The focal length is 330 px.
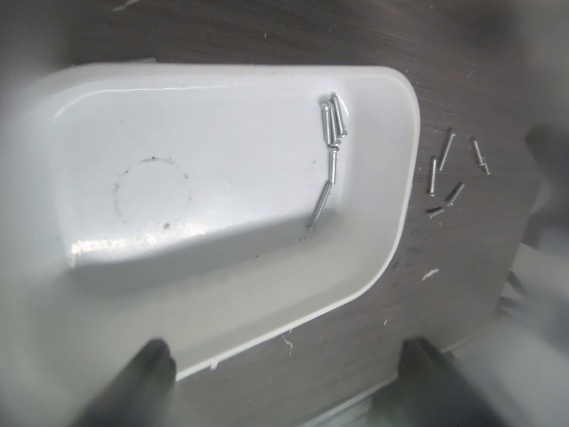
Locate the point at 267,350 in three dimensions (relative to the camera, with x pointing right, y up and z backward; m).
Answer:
(-0.017, -0.120, -0.328)

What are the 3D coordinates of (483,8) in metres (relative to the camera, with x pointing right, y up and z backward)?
(0.200, 0.193, -0.319)

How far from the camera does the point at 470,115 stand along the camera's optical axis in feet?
1.221

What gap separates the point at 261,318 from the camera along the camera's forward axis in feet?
0.774

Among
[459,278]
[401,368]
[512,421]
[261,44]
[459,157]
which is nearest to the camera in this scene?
[401,368]

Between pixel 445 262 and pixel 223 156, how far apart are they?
0.367m

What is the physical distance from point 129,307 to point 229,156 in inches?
4.65

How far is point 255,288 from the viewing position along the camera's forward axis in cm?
25.7

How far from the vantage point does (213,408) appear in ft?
1.040

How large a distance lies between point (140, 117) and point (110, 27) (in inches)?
1.83

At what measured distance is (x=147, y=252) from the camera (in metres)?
0.224

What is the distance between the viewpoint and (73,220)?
7.53 inches

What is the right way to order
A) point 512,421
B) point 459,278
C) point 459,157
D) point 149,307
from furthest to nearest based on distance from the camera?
point 512,421 > point 459,278 > point 459,157 > point 149,307

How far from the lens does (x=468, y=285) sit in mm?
531

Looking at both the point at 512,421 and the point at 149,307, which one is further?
the point at 512,421

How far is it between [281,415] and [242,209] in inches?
9.56

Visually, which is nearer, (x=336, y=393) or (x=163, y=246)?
(x=163, y=246)

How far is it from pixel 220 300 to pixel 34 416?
5.33 inches

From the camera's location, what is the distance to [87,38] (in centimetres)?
16.1

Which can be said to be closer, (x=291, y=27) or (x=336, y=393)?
(x=291, y=27)

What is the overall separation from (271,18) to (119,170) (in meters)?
0.133

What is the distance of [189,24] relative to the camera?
0.601ft

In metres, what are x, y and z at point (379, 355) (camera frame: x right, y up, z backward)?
(0.123, -0.170, -0.454)
